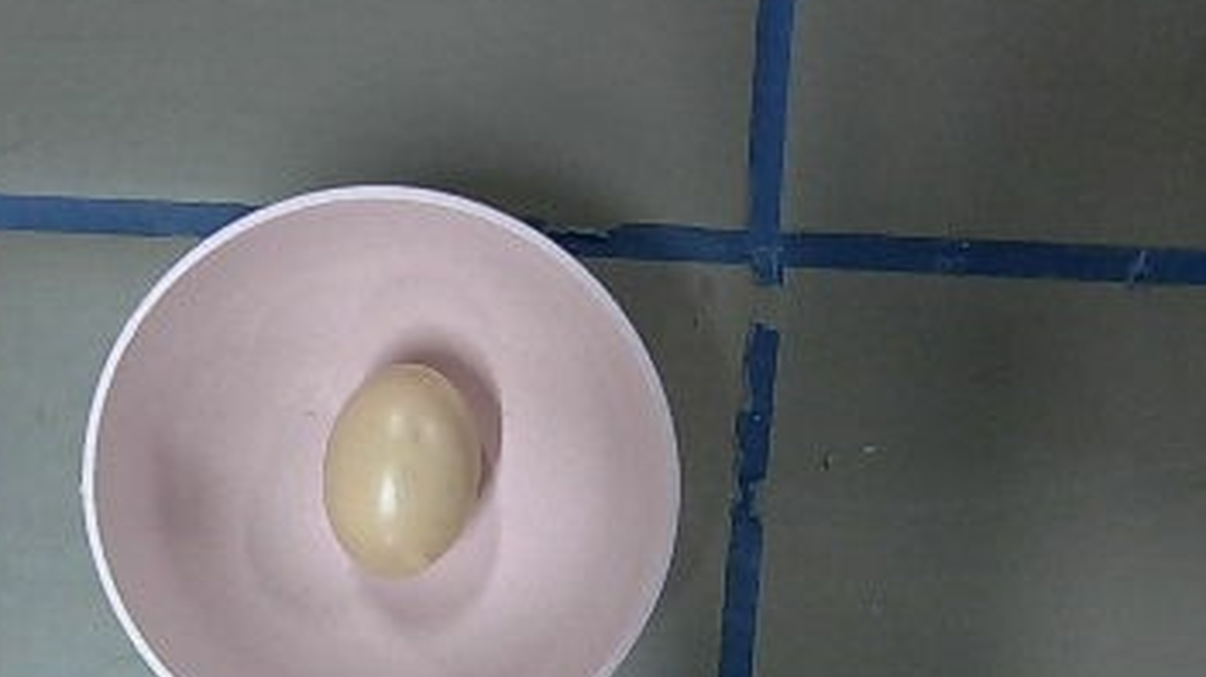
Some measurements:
Q1. Can you tell whether the egg @ (407, 465) is broader than 10 cm?
A1. no

Q2. How far does the pink bowl @ (345, 671) lie from the point of view of this shot? Round it.
A2. 45 cm

